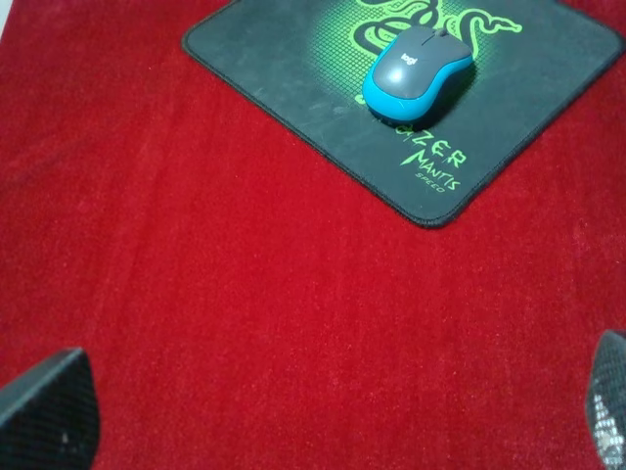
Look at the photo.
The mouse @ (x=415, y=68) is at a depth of 42.0 cm.
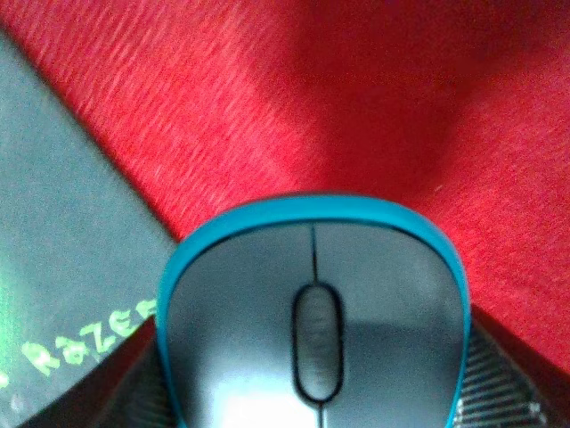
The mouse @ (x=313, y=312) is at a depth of 9.1 cm.
